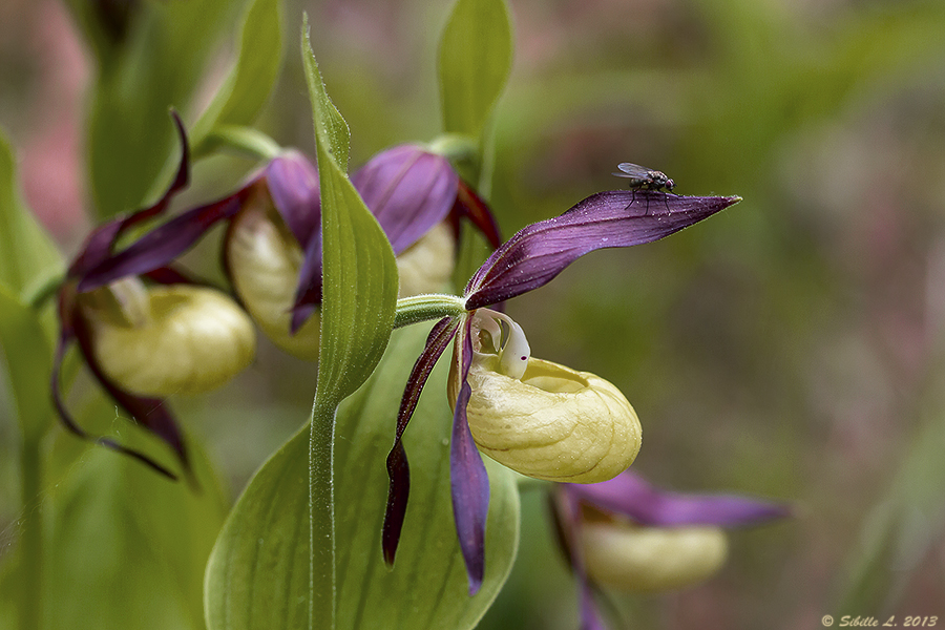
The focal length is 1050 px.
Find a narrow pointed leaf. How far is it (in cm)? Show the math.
Location: (347, 258)
Edges: (306, 38), (359, 384)
Span in the image = √((359 - 306)² + (384 - 38)²) = 350 px
Real span ≈ 5.4 cm
Distance = focal length · real span / span in the image = 1050 · 5.4 / 350 = 16.2 cm
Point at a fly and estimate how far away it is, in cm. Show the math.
Location: (644, 180)
Edges: (617, 167), (672, 189)
Span in the image = √((672 - 617)² + (189 - 167)²) = 59 px
Real span ≈ 1.0 cm
Distance = focal length · real span / span in the image = 1050 · 1.0 / 59 = 17.8 cm
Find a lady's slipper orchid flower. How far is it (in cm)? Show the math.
Location: (543, 392)
Edges: (392, 562), (628, 190)
Span in the image = √((628 - 392)² + (562 - 190)²) = 441 px
Real span ≈ 7.5 cm
Distance = focal length · real span / span in the image = 1050 · 7.5 / 441 = 17.9 cm
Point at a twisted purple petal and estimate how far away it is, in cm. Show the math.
Location: (584, 238)
Edges: (466, 287), (739, 198)
Span in the image = √((739 - 466)² + (287 - 198)²) = 287 px
Real span ≈ 4.8 cm
Distance = focal length · real span / span in the image = 1050 · 4.8 / 287 = 17.6 cm
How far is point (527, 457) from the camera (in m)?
0.176
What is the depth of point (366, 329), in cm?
16.4
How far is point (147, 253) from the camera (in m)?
0.231
